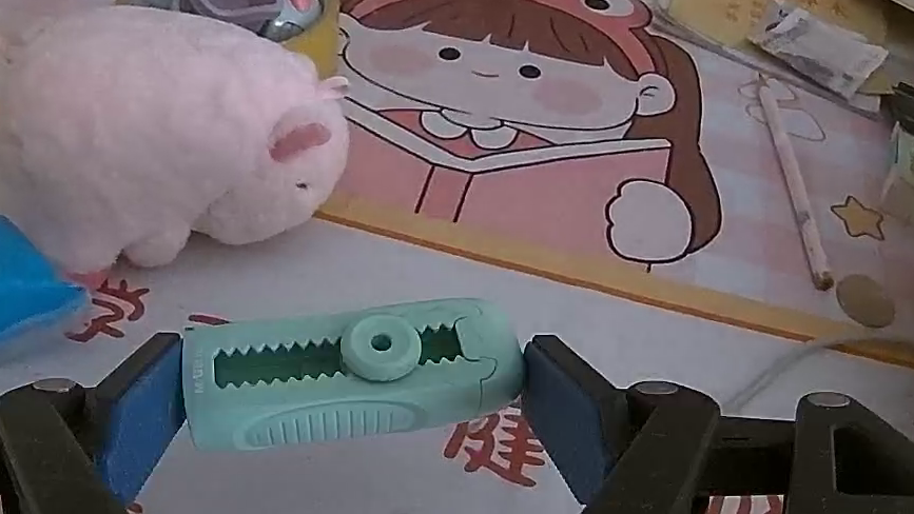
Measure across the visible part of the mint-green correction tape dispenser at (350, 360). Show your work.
Real size ≈ 2.3 cm
Endpoints: (345, 312), (360, 438)
Apparent size = √((360 - 345)² + (438 - 312)²) = 127 px
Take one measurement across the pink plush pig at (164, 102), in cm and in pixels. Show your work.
Real size ≈ 7.0 cm
Endpoints: (138, 5), (201, 234)
Apparent size = √((201 - 138)² + (234 - 5)²) = 238 px
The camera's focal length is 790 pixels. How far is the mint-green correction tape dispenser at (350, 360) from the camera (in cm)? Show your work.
Depth = focal length × real size / apparent size = 790 × 2.3 / 127 = 14.3 cm
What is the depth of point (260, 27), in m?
0.272
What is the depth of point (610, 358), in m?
0.217
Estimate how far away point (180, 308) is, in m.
0.230
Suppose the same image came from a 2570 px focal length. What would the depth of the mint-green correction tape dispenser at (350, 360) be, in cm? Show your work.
Depth = focal length × real size / apparent size = 2570 × 2.3 / 127 = 46.5 cm
